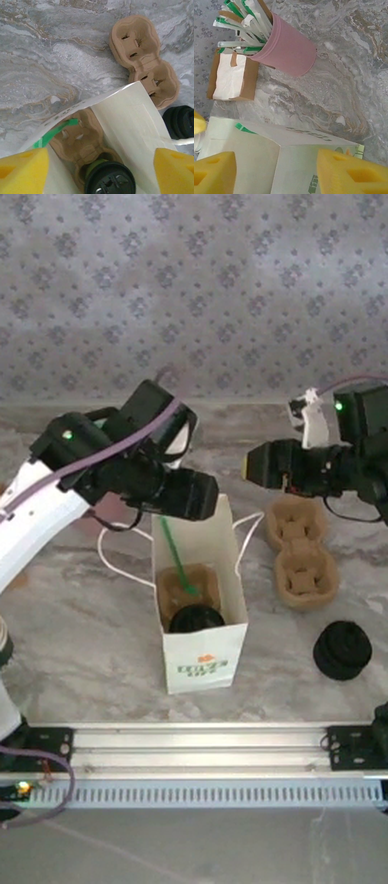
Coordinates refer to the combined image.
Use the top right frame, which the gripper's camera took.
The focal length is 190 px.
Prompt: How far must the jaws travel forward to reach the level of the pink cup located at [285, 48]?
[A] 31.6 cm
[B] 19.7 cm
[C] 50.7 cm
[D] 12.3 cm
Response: [A]

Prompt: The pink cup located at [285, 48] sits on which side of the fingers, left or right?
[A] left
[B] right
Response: [B]

